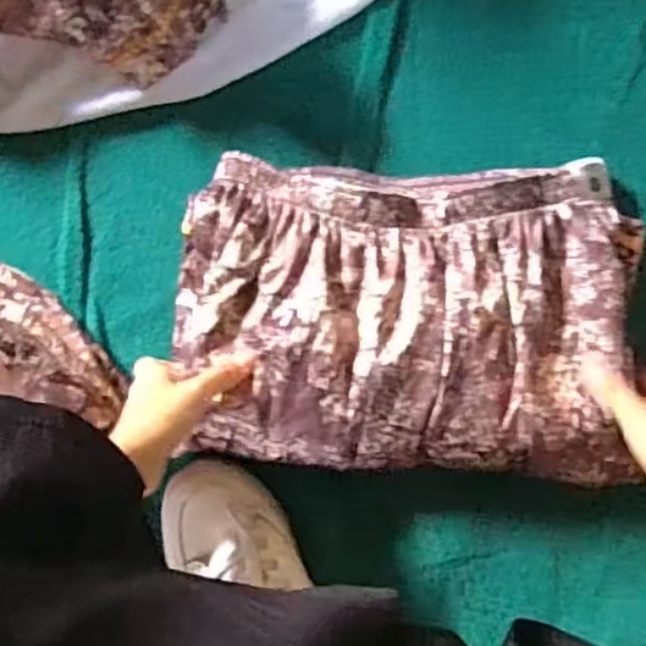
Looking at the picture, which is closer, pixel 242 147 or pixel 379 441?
pixel 379 441

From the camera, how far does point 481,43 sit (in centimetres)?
62.4

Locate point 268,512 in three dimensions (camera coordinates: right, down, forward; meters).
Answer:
(-0.041, 0.141, 0.579)

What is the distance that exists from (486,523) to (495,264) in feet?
0.663

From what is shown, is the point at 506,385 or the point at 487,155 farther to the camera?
the point at 487,155

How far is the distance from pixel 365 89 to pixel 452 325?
213 millimetres

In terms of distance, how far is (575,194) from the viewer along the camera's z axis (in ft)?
1.917

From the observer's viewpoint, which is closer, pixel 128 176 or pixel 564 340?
pixel 564 340

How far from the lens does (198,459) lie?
0.596 metres

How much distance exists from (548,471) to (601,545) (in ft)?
0.287

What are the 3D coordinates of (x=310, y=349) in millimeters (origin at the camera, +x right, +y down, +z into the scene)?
(-9, 19, 558)

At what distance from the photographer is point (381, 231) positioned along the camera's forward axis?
1.916 ft

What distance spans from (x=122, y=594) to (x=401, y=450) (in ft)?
1.085

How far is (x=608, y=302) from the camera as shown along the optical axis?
558 millimetres

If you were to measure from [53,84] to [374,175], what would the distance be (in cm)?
28.1

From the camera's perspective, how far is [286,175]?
60.6cm

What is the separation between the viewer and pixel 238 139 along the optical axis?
2.058 ft

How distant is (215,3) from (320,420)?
32.7 cm

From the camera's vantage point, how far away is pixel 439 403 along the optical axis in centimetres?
55.3

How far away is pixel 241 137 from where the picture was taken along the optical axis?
62.8 centimetres

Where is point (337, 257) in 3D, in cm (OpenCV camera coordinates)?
(1.1, -5.0, 58.1)
